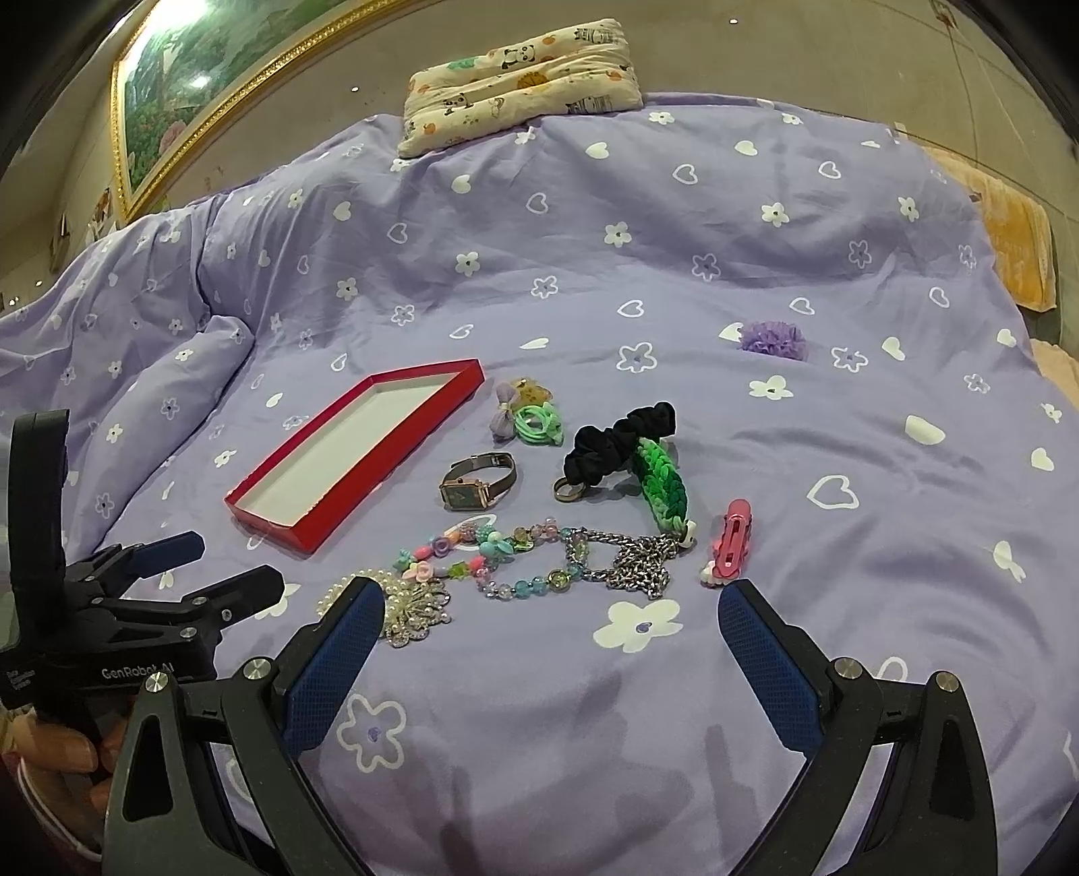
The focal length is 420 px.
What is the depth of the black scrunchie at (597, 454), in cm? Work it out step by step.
Actual span ≈ 8.8 cm
Edges: (564, 473), (668, 403)
Span in the image = sqrt((668 - 564)^2 + (473 - 403)^2) = 125 px
Depth = focal length * actual span / span in the image = 420 * 8.8 / 125 = 29.6 cm
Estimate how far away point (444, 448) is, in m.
0.383
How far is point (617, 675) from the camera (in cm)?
16.0
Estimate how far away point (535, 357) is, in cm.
47.9
